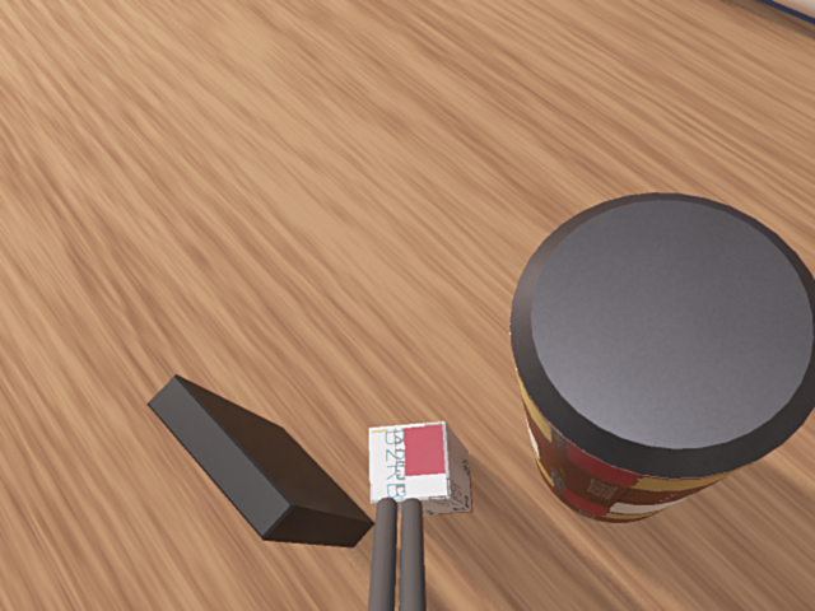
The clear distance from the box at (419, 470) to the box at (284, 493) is 13mm.
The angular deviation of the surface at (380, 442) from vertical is 90 deg.
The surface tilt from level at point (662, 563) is 0 deg.
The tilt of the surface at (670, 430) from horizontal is 0 deg.
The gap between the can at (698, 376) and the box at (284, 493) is 63mm.
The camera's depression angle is 65 deg.
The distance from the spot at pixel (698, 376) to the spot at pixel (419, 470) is 100mm.
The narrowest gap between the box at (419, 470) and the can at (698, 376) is 24mm.
